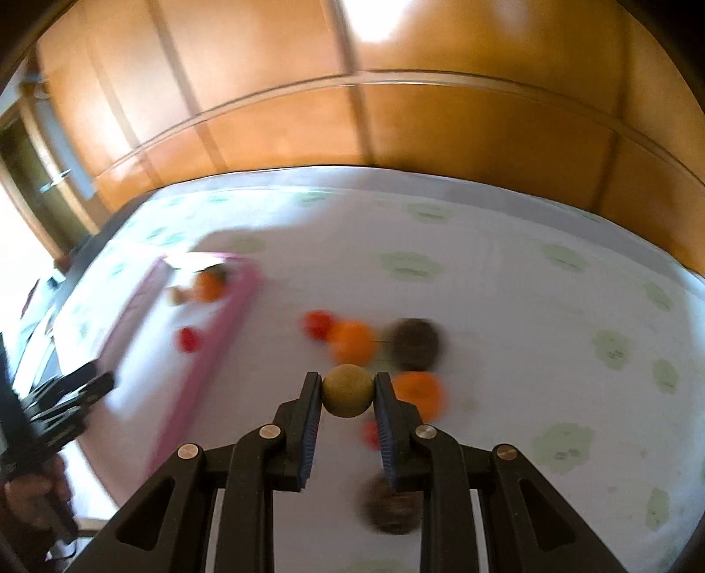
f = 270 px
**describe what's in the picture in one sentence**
A gripper holds a tan ball over a table with a pale leaf-patterned cover, with red, orange and dark round items on it and a pink-sided tray on the left.

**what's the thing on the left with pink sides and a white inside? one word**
Tray

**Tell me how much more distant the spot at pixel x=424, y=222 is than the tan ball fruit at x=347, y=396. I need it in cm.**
19.2 centimetres

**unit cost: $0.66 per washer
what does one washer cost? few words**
$0.66 each

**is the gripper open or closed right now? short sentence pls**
It's closed on a small round object.

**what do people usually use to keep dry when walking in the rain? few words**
An umbrella or raincoat

